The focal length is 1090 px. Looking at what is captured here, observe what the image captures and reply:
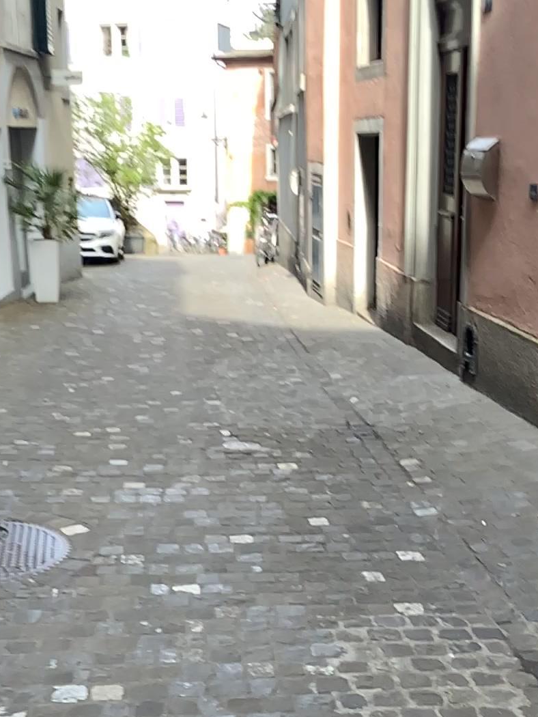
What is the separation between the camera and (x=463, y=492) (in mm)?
4491

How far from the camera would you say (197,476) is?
4.73 m

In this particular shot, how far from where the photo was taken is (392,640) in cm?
319

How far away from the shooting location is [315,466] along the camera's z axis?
4.89 meters

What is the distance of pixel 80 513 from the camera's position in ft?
14.0

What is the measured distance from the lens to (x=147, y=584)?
3.58 metres

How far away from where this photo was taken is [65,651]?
307cm

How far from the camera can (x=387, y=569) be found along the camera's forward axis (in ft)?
12.3
